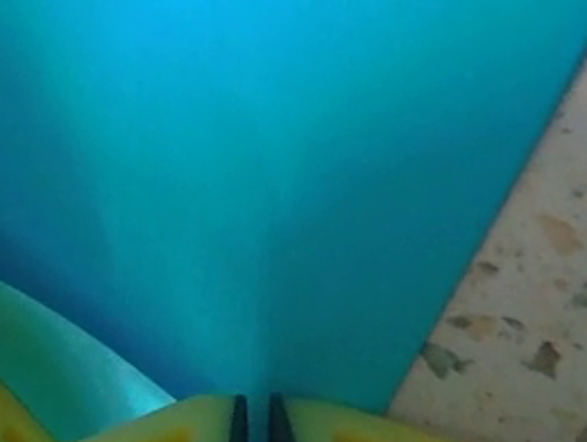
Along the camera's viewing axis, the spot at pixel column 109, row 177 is 99 millimetres out.
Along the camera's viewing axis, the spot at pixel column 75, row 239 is 107 millimetres out.
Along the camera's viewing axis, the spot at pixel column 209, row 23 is 83 millimetres out.
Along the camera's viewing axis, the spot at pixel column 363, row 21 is 73 millimetres out.
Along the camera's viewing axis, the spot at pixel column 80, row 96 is 97 millimetres out.
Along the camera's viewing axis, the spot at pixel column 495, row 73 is 68 millimetres out.
